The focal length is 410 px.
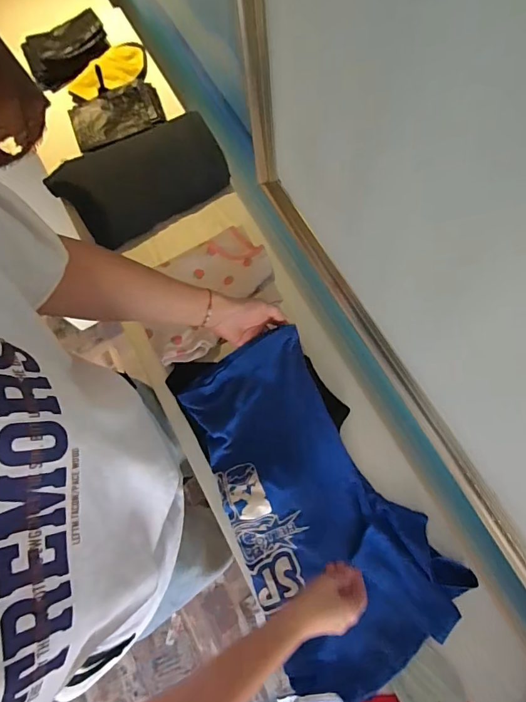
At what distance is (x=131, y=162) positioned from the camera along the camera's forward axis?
1067mm

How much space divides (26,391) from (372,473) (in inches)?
25.59

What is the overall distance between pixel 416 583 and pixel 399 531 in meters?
0.077

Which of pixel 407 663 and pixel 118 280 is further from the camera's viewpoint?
pixel 407 663

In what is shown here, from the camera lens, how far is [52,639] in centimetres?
21.0

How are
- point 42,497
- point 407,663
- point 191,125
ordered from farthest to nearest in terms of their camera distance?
point 191,125, point 407,663, point 42,497

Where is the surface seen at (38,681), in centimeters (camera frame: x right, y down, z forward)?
(-11.4, 16.9, 20.5)

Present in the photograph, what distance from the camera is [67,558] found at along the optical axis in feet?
0.745

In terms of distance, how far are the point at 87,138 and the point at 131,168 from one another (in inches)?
6.09

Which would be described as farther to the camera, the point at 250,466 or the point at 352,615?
the point at 250,466

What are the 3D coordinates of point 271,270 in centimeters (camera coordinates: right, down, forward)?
(1.9, -15.4, 82.4)

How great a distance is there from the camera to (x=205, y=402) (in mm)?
714

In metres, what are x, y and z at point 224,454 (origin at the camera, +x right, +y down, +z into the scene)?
(-0.062, 0.173, 0.675)

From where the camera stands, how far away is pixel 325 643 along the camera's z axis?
0.573 meters

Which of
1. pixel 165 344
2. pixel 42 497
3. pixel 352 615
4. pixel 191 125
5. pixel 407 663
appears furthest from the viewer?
pixel 191 125

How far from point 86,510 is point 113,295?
31.2 cm

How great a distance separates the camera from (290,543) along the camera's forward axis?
24.83 inches

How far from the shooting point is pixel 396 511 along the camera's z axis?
2.075 ft

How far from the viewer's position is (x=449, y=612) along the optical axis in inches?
22.21

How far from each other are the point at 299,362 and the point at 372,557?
0.332 meters

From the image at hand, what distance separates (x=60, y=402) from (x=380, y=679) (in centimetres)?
60.6

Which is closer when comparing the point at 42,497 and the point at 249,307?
the point at 42,497

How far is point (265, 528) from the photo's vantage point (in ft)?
2.097
